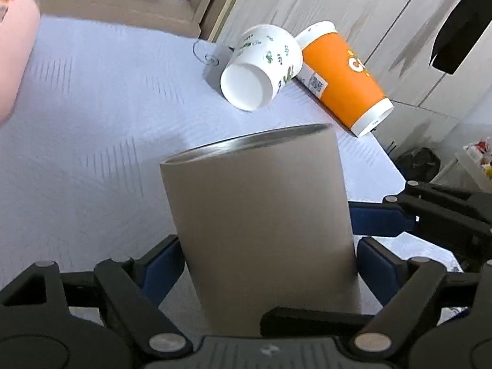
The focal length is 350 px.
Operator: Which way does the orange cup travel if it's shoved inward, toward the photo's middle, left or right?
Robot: left
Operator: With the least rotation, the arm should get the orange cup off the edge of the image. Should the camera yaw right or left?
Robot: left
